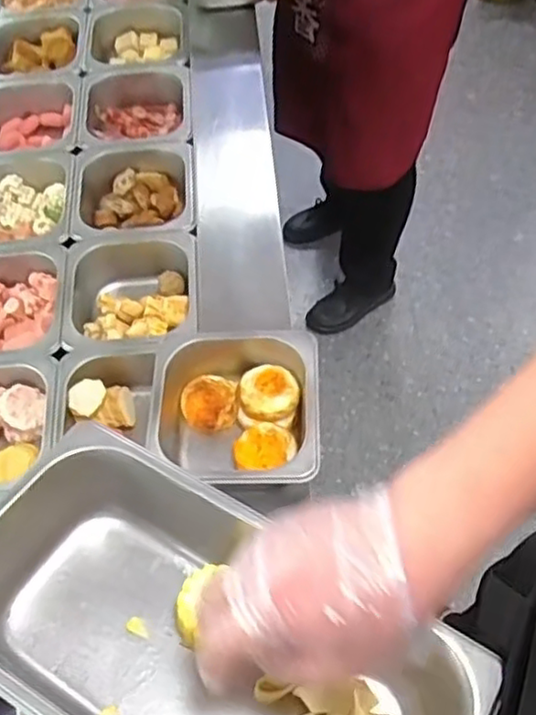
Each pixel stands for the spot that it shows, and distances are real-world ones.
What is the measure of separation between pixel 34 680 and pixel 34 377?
470mm

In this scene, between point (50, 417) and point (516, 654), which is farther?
point (50, 417)

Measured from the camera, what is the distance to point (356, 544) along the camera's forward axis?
32.0 cm

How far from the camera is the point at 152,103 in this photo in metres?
1.203

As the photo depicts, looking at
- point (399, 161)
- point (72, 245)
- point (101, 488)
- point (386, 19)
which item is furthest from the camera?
point (399, 161)

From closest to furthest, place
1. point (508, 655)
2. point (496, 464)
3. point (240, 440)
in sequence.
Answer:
1. point (496, 464)
2. point (508, 655)
3. point (240, 440)

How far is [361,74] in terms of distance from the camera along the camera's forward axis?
1.430 m

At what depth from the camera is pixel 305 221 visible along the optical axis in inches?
81.62

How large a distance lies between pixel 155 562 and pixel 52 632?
8.4 cm

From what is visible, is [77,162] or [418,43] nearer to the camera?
[77,162]

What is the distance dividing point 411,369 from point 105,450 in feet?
4.476

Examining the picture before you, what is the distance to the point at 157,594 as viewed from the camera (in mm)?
469

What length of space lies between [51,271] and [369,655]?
0.750 m

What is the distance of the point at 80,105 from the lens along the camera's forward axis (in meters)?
1.127

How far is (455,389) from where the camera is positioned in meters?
1.695

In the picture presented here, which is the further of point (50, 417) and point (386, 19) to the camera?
point (386, 19)

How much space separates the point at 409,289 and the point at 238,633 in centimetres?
169.1

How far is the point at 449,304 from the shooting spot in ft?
6.245

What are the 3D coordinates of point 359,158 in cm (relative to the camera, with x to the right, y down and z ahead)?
(19.6, -42.1, 159.5)

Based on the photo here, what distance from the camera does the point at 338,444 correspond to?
1.641 meters

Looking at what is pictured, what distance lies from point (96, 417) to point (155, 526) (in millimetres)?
328

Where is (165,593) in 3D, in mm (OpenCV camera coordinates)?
(-73, 166, 469)

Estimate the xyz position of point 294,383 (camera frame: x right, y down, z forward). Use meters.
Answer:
(0.026, 0.029, 0.727)
